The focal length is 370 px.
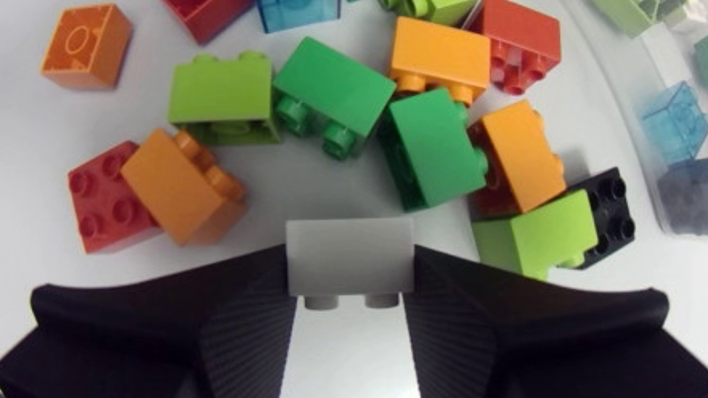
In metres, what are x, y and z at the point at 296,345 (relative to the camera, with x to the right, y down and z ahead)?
(-0.020, 0.053, 0.122)

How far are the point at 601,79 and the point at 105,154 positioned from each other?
0.212 m

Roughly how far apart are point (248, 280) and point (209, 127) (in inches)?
2.74

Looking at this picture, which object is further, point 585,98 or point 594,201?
point 585,98

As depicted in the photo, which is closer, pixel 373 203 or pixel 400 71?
pixel 400 71

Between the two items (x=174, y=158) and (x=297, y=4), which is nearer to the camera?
(x=174, y=158)

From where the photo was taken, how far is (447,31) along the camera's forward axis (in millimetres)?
103

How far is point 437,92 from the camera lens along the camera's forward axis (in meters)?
0.101

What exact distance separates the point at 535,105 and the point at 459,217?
59 millimetres

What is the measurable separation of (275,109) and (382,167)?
4.4 centimetres

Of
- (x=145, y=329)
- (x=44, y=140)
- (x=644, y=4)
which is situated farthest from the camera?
(x=44, y=140)

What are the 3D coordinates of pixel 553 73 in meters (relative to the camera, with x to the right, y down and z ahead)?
(0.089, -0.054, 0.138)

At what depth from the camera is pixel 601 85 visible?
0.139 m

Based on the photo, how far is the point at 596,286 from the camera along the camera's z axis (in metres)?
0.131

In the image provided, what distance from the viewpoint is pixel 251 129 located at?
11.9 cm

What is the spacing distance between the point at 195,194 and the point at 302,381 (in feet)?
0.250

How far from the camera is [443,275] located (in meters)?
0.069

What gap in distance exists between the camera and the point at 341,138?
0.101 m

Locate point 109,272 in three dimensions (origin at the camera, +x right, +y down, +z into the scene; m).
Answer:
(-0.096, 0.032, 0.119)

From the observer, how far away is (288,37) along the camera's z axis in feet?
0.433

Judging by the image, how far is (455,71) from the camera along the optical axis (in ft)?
0.336

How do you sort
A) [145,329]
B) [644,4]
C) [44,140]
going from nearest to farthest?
[145,329] → [644,4] → [44,140]

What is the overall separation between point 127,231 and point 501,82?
15.0 cm
